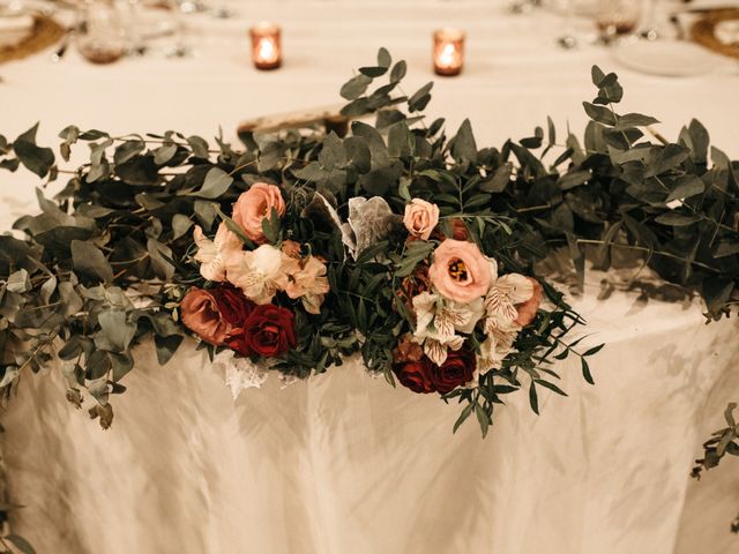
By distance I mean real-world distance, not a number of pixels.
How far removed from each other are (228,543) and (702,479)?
66cm

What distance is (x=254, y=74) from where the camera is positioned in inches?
54.1

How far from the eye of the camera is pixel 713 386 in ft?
3.13

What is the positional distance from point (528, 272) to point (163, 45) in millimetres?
974

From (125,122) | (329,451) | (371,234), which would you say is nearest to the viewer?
(371,234)

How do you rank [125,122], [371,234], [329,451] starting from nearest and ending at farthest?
[371,234]
[329,451]
[125,122]

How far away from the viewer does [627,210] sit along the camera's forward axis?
0.90 meters

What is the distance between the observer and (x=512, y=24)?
61.5 inches

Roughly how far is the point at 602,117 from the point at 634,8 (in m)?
0.81

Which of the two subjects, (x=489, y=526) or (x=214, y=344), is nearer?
(x=214, y=344)

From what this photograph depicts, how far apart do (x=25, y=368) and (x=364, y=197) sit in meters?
0.49

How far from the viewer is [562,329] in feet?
2.74

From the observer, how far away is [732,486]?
3.53 feet

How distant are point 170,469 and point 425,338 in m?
0.45

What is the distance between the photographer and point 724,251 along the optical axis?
84 centimetres

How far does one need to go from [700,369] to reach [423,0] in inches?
41.7

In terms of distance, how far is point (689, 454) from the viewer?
98 cm

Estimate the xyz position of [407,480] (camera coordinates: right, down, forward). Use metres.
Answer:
(0.05, 0.26, 0.97)

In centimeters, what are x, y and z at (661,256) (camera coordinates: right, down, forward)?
(35, -2, 93)

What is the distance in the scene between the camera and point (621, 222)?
88 centimetres

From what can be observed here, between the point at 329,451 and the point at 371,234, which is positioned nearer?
the point at 371,234

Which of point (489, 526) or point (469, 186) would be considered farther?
point (489, 526)

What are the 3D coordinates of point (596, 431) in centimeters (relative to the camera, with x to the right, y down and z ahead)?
(28, 19, 93)
